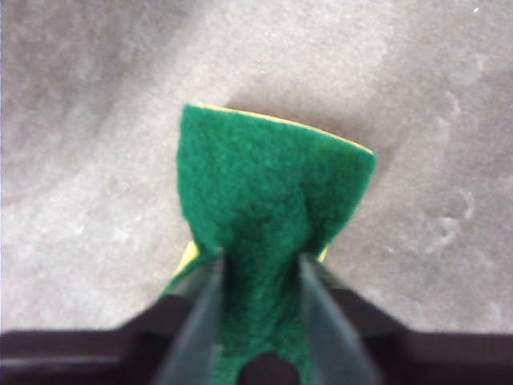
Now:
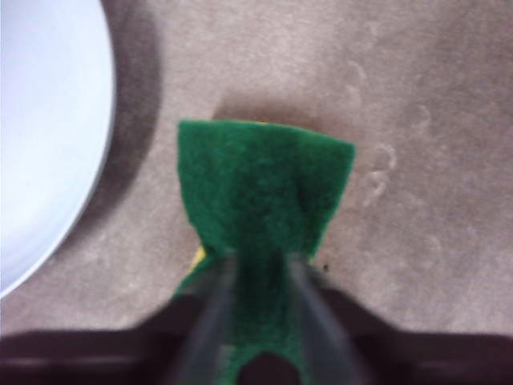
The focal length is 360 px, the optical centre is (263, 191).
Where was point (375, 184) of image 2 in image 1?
[444, 232]
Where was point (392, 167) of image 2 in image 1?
[467, 217]
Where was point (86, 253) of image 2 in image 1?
[116, 231]
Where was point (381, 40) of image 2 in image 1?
[486, 76]
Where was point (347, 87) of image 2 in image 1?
[437, 118]
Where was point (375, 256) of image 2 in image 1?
[425, 310]
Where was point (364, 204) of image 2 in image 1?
[427, 250]
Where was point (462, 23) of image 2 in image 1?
out of view
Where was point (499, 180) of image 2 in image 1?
out of view
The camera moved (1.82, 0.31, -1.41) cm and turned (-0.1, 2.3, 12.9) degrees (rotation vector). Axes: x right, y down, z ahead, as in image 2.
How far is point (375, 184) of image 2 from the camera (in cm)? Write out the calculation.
Match in image 1: (444, 232)
Lens distortion: small
Corrected for the turn = (444, 232) rotated by (0.1, -2.3, -12.9) degrees = (431, 192)
Shift in x = 431 - 375 = 56 px
Pixels from centre = 431 - 263 = 168 px
Depth = (focal length · move right - pixels from centre · move ahead) / shift = (360 · 1.82 - 168 · (-1.41)) / 56 = (655.2 - (-236.88)) / 56 = 892.08 / 56 = 15.9 cm
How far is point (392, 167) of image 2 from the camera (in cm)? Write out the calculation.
Match in image 1: (467, 217)
Lens distortion: small
Corrected for the turn = (467, 217) rotated by (0.1, -2.3, -12.9) degrees = (449, 172)
Shift in x = 449 - 392 = 57 px
Pixels from centre = 449 - 263 = 186 px
Depth = (focal length · move right - pixels from centre · move ahead) / shift = (360 · 1.82 - 186 · (-1.41)) / 57 = (655.2 - (-262.26)) / 57 = 917.46 / 57 = 16.1 cm
